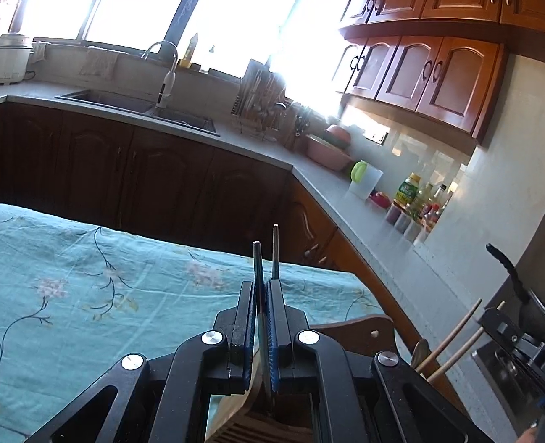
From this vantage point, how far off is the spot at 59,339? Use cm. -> I'd estimate 19 cm.
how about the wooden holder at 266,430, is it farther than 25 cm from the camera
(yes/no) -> No
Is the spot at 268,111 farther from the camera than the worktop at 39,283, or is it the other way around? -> I'd go with the spot at 268,111.
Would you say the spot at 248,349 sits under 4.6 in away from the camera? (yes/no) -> Yes
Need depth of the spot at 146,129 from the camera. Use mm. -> It's 905 mm away.
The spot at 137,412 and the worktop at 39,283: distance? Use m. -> It comes to 0.32 m.
